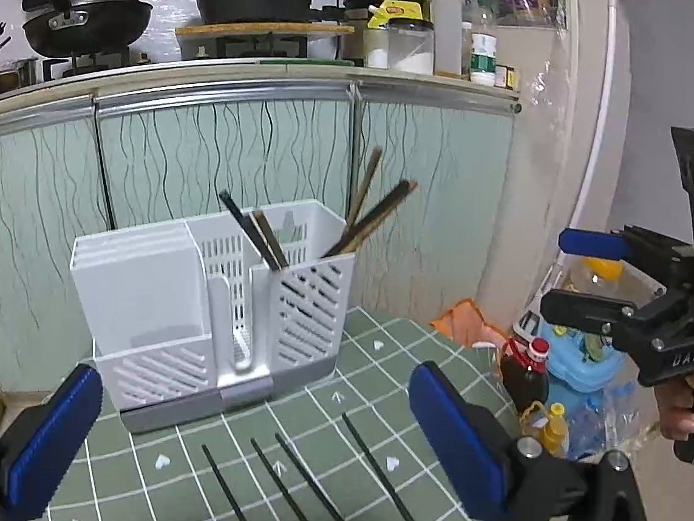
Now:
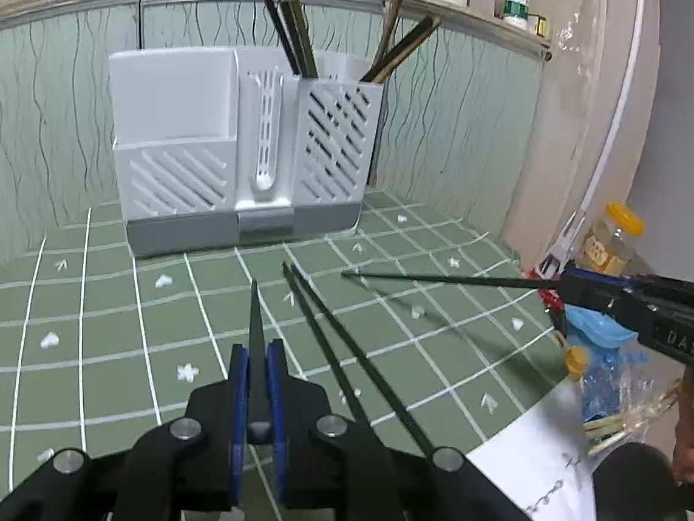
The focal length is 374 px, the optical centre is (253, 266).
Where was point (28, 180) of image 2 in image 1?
[8, 297]
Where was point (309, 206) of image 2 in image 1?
[288, 370]
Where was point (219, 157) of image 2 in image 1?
[197, 352]
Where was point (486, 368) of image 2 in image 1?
[454, 507]
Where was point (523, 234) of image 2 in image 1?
[500, 291]
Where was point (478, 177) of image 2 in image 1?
[452, 245]
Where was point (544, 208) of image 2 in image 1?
[520, 265]
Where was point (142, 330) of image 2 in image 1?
[153, 515]
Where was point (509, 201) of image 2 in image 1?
[485, 260]
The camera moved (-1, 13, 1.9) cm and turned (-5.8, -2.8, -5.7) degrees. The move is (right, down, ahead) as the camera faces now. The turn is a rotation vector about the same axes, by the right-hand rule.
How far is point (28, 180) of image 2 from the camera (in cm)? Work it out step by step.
Match in image 1: (8, 297)
Lens distortion: too large to triangulate
Estimated depth ≈ 67.6 cm
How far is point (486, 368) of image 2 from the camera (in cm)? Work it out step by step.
Match in image 1: (454, 507)
Lens distortion: too large to triangulate
Estimated depth ≈ 24.4 cm
